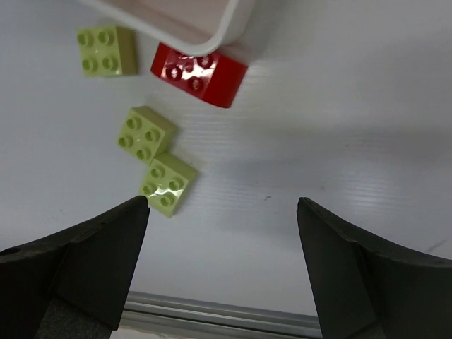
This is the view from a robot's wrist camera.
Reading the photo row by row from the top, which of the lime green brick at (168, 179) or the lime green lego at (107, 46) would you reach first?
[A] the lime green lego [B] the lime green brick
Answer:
A
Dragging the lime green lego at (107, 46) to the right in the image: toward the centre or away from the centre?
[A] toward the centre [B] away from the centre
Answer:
A
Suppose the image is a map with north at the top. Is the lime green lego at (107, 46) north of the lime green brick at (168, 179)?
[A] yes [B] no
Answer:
A
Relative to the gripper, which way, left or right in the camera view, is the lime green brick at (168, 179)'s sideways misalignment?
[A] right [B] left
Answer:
B
